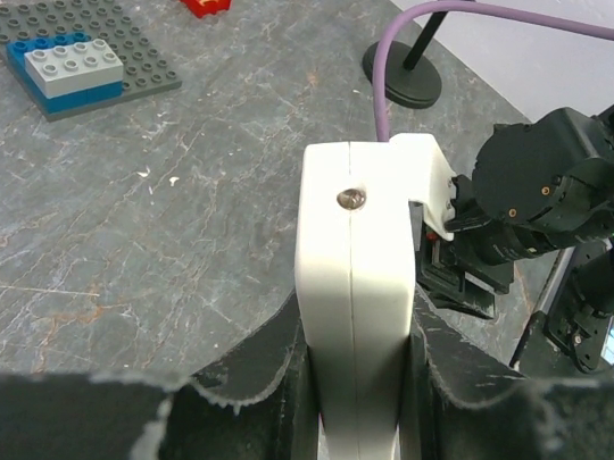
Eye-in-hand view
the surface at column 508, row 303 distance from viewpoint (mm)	509
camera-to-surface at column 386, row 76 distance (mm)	621
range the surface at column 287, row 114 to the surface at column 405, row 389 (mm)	490
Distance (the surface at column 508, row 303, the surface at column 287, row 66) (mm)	373
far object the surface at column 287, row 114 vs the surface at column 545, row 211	surface at column 287, row 114
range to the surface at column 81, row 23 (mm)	499
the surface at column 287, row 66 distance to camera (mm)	585
